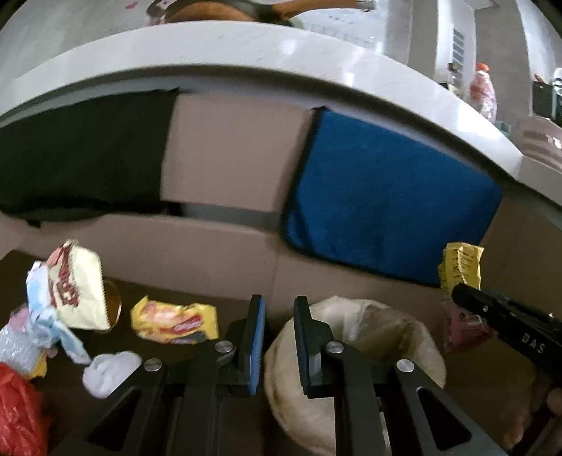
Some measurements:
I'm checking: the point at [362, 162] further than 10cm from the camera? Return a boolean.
true
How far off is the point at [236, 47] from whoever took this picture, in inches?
I'd say 6.6in.
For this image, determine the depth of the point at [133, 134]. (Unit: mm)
Maybe 205mm.
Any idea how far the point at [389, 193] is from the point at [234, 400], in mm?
roughly 294mm
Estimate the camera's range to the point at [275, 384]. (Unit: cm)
About 20.1cm.
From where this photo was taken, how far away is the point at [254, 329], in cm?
The depth is 8.3cm.
